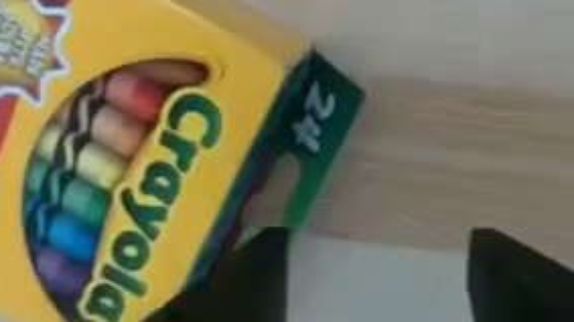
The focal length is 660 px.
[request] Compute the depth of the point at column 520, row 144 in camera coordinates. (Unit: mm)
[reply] 133 millimetres
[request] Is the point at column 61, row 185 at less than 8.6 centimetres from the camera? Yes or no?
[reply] No
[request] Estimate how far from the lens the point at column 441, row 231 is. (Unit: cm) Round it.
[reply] 14 centimetres
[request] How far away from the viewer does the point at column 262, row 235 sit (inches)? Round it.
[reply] 4 inches
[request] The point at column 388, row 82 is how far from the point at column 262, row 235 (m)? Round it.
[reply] 0.05 metres
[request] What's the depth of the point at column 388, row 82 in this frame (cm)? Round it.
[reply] 13 centimetres
